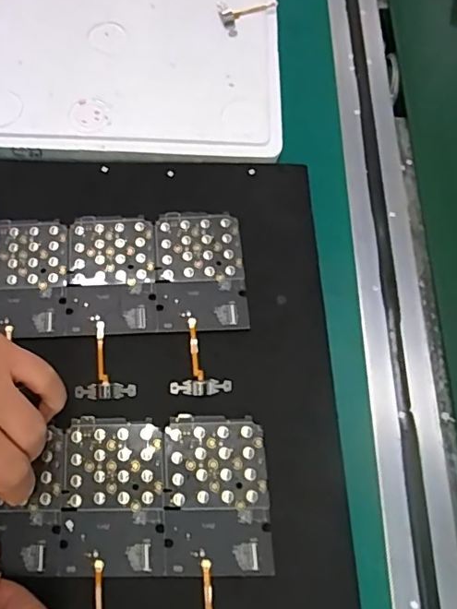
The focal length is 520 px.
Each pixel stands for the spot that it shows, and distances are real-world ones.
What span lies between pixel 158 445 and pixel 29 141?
222 millimetres

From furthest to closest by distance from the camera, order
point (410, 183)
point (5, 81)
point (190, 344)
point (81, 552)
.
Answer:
point (410, 183), point (5, 81), point (190, 344), point (81, 552)

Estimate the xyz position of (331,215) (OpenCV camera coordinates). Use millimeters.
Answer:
(66, -61, 365)

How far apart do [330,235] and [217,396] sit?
0.436 ft

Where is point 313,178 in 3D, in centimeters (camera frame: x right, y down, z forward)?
(5.5, -8.8, 37.1)

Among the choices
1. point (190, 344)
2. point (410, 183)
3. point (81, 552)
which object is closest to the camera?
point (81, 552)

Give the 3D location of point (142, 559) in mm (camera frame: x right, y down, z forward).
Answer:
(-46, 133, 270)

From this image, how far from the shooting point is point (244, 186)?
360mm

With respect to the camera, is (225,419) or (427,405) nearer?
(225,419)

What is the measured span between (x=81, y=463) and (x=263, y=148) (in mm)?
237

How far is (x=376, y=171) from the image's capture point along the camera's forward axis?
38.9cm

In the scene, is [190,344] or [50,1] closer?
[190,344]

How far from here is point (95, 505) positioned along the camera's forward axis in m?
0.28

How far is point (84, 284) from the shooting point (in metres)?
0.32

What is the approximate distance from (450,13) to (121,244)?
1.119 feet

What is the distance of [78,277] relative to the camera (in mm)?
315

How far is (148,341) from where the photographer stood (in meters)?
0.31

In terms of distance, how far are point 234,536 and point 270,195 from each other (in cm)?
21.3

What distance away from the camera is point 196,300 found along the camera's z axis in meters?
0.32

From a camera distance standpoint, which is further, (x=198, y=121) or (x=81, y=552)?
(x=198, y=121)

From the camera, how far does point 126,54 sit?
372mm

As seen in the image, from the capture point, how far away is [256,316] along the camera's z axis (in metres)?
0.33

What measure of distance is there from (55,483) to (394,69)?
15.69 inches
